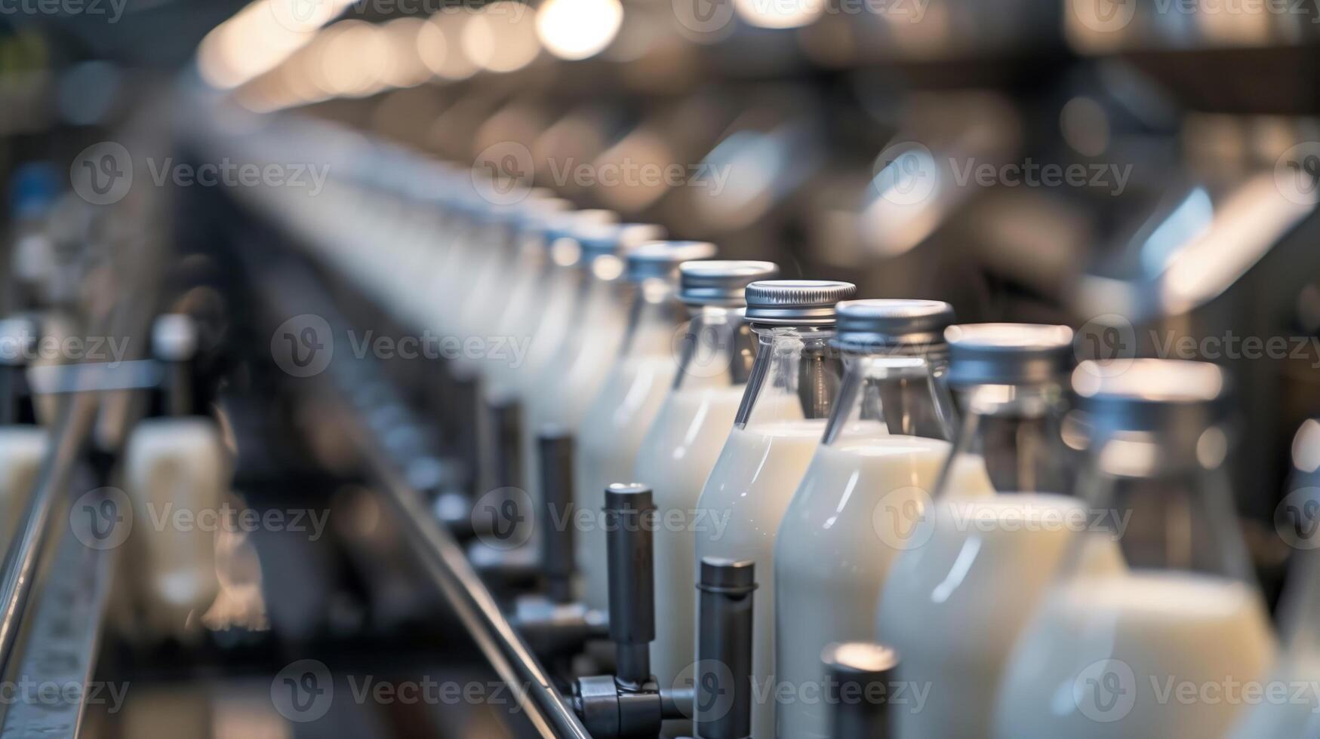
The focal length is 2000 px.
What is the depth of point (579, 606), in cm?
87.1
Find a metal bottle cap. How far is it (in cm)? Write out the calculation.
Location: (1152, 396)
Edges: (1073, 390), (1228, 397)
Apparent size = √((1228 - 1073)² + (397 - 390)²) = 155 px
Physical size ≈ 4.0 cm
Depth = focal length · physical size / apparent size = 2000 · 4.0 / 155 = 51.6 cm
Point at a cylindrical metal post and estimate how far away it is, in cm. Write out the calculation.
Location: (631, 578)
Edges: (626, 486), (634, 686)
Apparent size = √((634 - 626)² + (686 - 486)²) = 200 px
Physical size ≈ 7.5 cm
Depth = focal length · physical size / apparent size = 2000 · 7.5 / 200 = 75.0 cm
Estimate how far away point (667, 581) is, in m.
0.775
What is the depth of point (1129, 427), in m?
0.521
